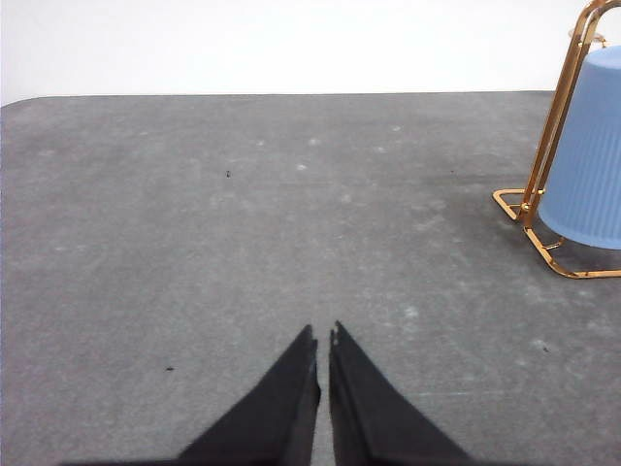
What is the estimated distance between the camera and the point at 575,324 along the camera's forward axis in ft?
0.924

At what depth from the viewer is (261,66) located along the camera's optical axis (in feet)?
2.223

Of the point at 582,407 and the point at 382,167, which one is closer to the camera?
the point at 582,407

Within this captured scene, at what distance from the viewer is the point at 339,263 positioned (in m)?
0.333

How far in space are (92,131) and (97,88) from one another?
16.5 cm

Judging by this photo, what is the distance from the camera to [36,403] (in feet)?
0.757

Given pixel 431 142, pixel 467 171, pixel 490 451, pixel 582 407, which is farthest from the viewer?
pixel 431 142

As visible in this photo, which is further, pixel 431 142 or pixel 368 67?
pixel 368 67

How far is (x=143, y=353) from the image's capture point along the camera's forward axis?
0.850ft

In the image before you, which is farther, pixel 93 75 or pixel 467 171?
pixel 93 75

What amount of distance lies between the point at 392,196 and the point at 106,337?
0.268m

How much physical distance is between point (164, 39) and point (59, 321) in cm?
50.6

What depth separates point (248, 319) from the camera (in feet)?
0.927

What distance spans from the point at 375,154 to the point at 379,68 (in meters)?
0.251

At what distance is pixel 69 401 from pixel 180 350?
60 millimetres

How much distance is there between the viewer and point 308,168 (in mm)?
472

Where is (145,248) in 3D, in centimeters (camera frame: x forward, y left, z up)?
(34.8, 14.0, -1.2)

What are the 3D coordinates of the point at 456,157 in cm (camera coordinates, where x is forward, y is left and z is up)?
(49.6, -15.0, 8.4)

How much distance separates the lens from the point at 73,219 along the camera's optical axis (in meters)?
0.382

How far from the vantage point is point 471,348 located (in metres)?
0.264

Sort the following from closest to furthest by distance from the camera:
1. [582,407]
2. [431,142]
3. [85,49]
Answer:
[582,407] → [431,142] → [85,49]

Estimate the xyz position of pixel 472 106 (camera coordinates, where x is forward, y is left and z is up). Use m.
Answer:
(0.651, -0.219, 0.186)

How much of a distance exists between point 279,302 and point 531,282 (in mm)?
179
